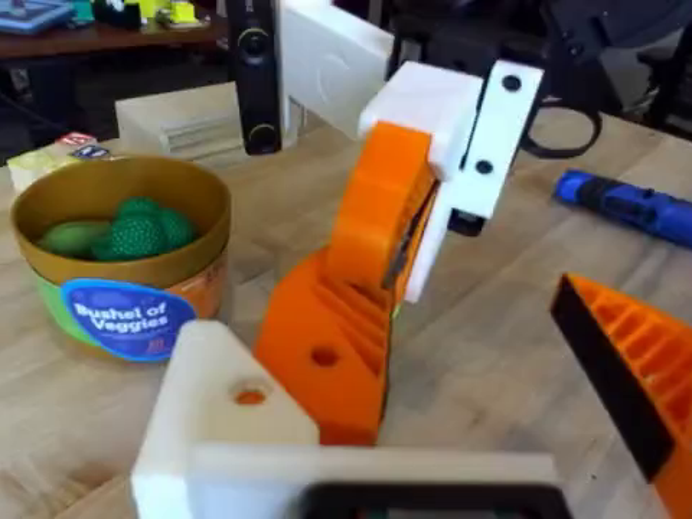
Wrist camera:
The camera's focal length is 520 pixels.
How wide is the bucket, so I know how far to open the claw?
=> 11.9 centimetres
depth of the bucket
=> 31.2 centimetres
